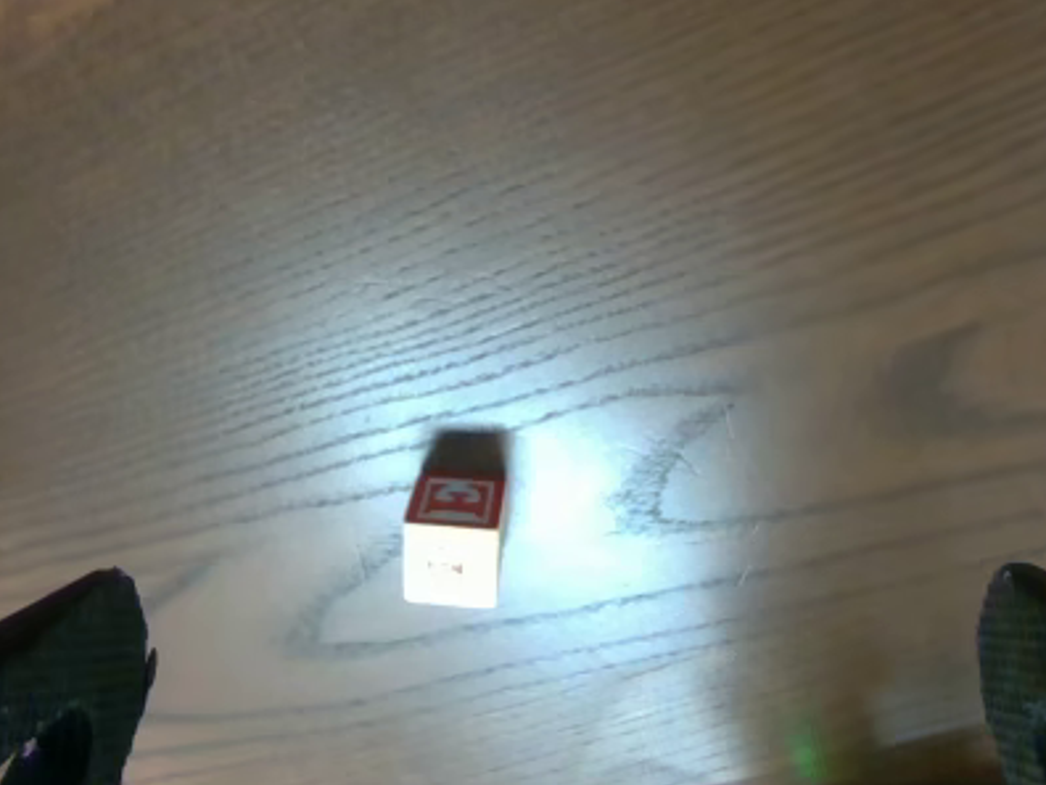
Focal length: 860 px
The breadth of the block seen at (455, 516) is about 3.0 cm.
